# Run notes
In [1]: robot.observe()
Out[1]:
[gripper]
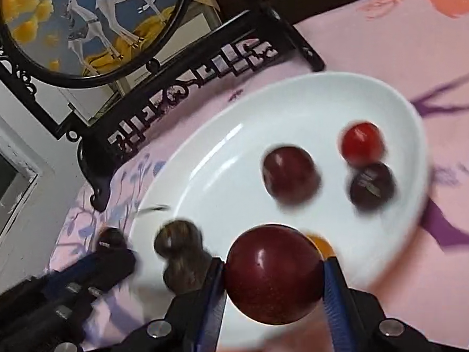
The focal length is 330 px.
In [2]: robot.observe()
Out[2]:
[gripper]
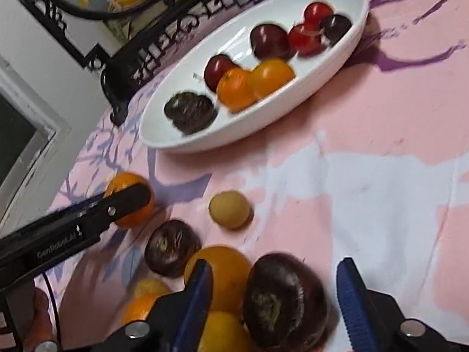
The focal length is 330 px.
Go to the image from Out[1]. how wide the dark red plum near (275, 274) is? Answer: 3.6cm.
